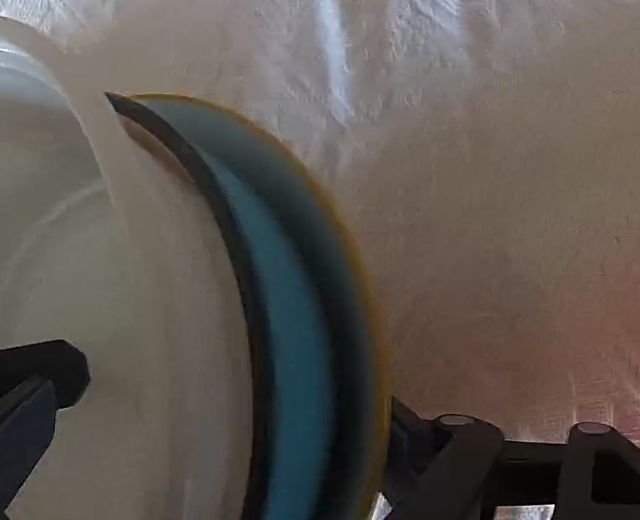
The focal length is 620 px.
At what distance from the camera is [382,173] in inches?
7.70

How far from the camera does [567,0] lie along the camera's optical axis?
175 mm

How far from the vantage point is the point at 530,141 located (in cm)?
17.6

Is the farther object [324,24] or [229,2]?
[229,2]

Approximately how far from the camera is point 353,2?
0.210 meters

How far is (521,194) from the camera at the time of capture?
0.176m

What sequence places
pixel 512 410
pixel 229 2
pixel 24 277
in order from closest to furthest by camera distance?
pixel 24 277 → pixel 512 410 → pixel 229 2

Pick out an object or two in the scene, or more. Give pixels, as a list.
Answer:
- blue plate (288, 345)

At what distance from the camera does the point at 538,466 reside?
0.087 m

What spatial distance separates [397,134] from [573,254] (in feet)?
0.218

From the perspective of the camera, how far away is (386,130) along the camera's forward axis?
0.197m

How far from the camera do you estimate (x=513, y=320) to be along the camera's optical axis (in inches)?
6.74

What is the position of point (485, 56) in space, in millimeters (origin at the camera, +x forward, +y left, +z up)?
(186, -54, 62)

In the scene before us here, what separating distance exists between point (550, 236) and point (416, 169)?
0.046 metres

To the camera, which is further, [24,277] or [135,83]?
[135,83]

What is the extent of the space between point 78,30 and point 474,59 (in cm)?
19.3

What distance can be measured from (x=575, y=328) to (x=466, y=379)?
0.113ft

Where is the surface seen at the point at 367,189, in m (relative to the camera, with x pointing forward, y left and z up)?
(0.197, -0.015, 0.022)
